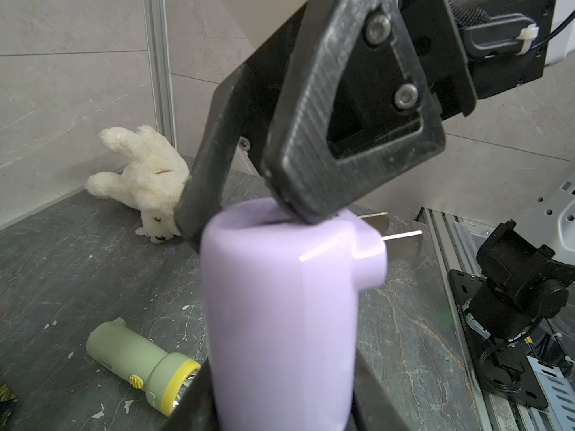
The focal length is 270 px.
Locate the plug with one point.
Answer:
(400, 244)

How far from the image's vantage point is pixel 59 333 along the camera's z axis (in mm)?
307

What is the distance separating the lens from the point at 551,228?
0.294 meters

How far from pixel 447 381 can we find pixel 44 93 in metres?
0.751

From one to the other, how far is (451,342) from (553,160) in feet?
1.559

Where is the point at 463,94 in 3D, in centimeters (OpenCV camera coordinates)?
(6.8, -4.4, 10.3)

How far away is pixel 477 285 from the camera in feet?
1.511

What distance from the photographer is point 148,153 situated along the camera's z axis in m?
0.451

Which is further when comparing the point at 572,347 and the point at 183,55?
the point at 183,55

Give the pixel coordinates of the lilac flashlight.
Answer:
(275, 310)

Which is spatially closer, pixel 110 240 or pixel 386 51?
pixel 386 51

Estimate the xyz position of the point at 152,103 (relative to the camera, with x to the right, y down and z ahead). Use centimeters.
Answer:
(-36.0, -28.1, 69.3)

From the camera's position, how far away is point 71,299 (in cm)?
34.3

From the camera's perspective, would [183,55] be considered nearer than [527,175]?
No

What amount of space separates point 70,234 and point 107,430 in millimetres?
308

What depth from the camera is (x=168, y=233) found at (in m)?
0.427

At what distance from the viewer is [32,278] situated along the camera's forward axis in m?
0.358

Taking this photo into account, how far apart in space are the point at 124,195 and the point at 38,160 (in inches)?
7.37

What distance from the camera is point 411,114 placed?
0.271 ft
